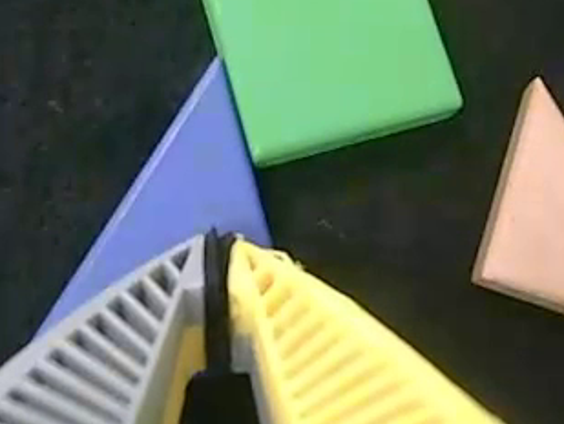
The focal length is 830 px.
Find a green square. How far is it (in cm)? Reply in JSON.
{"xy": [320, 19], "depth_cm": 13.5}
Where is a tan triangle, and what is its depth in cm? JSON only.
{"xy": [563, 251], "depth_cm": 12.7}
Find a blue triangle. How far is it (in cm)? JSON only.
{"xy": [194, 187], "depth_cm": 12.6}
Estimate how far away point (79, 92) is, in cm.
14.0
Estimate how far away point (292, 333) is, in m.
0.11
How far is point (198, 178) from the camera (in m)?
0.13
